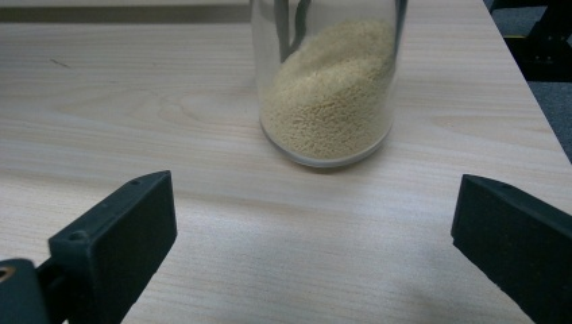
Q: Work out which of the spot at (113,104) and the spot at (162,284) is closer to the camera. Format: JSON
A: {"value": "spot at (162,284)"}
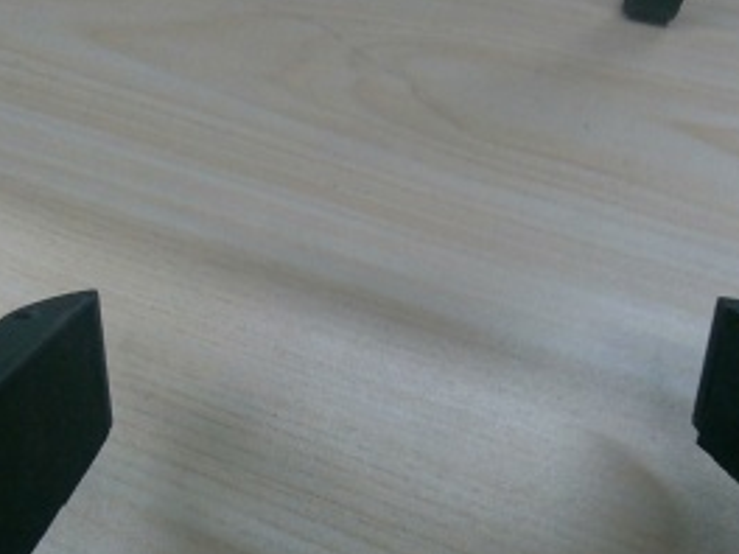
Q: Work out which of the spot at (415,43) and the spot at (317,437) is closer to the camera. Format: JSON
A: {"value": "spot at (317,437)"}
